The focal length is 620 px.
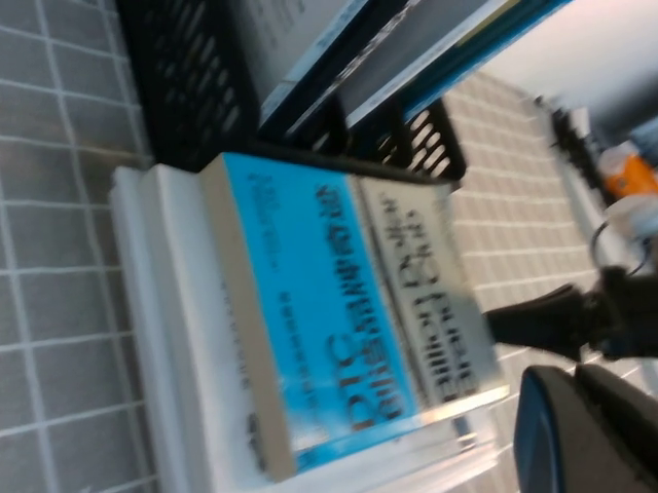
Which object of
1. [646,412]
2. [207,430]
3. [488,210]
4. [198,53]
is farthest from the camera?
[488,210]

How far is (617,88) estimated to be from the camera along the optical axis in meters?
1.068

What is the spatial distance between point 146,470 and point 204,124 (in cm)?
20.9

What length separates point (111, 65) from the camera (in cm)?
44.7

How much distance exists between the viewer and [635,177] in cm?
109.5

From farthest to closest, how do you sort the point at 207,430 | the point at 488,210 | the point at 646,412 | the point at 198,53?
the point at 488,210, the point at 198,53, the point at 207,430, the point at 646,412

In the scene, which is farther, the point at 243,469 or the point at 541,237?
the point at 541,237

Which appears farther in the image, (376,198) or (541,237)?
(541,237)

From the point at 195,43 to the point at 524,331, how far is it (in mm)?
316

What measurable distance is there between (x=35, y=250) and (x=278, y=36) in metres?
0.184

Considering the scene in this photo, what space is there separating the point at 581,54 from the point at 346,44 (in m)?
0.760

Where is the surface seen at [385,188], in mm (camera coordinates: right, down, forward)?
(46, -51, 474)

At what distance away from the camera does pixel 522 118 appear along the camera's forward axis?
107.0 cm

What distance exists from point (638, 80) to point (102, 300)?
3.315 ft

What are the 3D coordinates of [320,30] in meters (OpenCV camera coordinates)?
(-0.003, -0.124, 0.344)

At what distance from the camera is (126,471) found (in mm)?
320

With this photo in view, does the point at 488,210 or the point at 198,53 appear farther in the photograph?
the point at 488,210

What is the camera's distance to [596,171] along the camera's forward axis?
1.089 m

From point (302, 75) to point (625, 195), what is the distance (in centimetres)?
90.6

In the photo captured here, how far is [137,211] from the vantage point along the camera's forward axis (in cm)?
35.3

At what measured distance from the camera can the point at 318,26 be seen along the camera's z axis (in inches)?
13.54

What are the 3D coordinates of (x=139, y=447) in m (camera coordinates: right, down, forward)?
(-0.098, 0.102, 0.332)

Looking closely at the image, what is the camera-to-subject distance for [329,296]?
376mm
